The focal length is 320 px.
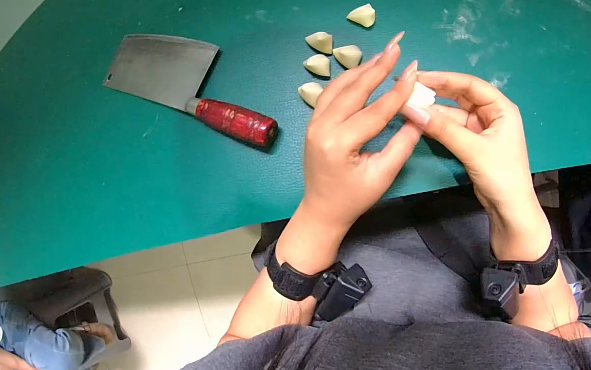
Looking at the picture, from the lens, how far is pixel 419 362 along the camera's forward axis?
184mm

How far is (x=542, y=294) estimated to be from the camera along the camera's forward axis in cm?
21.5

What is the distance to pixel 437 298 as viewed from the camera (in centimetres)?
29.3

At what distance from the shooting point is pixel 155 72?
34.7cm

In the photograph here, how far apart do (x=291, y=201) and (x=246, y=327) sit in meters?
0.148

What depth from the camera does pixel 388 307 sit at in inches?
12.05

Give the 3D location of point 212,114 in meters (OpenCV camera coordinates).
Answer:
(-0.084, -0.071, 0.301)

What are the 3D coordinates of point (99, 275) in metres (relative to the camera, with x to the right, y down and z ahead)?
(-0.847, 0.338, 1.103)

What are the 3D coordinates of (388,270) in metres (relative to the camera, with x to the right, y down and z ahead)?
(0.101, 0.093, 0.325)

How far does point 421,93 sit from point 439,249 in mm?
259

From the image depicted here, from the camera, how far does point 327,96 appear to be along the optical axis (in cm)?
23.8

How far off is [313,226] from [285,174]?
0.072 m

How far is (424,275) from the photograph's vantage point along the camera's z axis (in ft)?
1.003

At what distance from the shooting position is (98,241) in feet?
1.218

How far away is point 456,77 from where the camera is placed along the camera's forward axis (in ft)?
0.689

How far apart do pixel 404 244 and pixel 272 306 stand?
221mm

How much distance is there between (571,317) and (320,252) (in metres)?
0.281

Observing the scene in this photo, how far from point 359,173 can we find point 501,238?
0.459 ft
